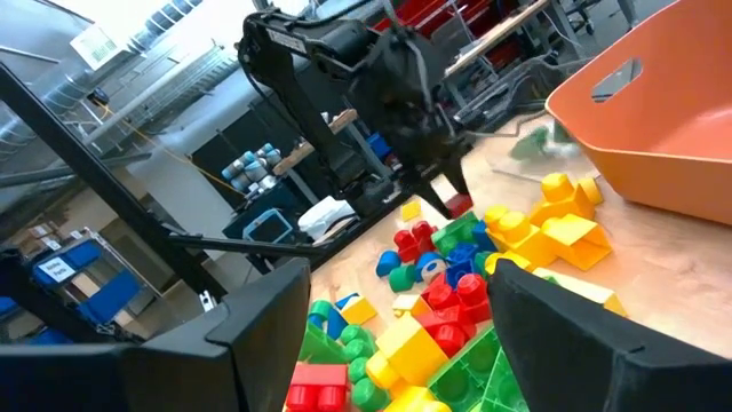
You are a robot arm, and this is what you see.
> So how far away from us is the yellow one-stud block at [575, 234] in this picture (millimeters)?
319
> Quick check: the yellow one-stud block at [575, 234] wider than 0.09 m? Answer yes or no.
no
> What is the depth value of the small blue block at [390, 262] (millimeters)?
545
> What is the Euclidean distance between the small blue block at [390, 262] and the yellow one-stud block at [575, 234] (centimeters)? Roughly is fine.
28
